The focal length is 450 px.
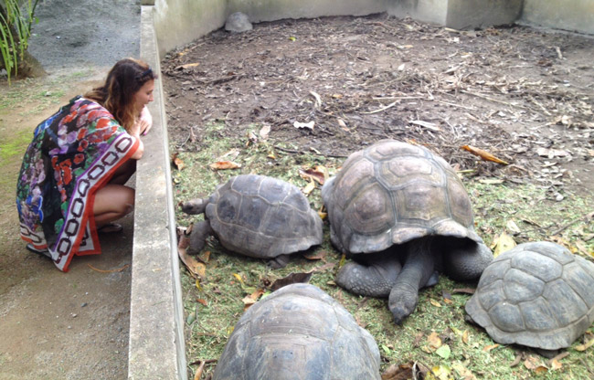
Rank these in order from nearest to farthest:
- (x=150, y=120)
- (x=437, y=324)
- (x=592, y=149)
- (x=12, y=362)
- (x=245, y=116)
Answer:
(x=12, y=362) → (x=437, y=324) → (x=150, y=120) → (x=592, y=149) → (x=245, y=116)

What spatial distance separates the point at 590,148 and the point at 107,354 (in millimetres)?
5025

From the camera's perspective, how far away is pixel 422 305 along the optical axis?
10.4ft

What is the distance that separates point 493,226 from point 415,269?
45.0 inches

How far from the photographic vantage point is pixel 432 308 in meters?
3.15

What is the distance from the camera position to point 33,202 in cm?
311

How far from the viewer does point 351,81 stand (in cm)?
673

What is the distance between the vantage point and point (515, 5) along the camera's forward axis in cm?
899

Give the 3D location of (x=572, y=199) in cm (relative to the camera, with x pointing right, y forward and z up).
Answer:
(252, 414, -9)

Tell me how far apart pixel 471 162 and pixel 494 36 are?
16.1ft

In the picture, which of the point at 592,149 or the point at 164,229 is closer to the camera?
the point at 164,229

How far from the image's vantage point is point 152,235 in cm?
264

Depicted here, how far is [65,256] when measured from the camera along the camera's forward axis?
3.20 meters

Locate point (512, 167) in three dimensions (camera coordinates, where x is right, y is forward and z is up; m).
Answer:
(2.19, 4.62, 0.23)

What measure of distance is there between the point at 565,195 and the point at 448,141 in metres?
1.33

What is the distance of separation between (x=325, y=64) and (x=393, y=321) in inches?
208

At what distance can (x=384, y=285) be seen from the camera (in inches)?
125

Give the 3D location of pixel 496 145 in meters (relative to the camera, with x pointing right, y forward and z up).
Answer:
(2.21, 5.01, 0.49)

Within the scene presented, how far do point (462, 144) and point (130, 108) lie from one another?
11.5 ft

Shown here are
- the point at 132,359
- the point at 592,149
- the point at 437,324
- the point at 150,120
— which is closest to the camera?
the point at 132,359

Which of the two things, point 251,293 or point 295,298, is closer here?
point 295,298

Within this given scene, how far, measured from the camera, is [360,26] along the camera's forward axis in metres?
9.29

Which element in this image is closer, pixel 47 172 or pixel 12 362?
pixel 12 362
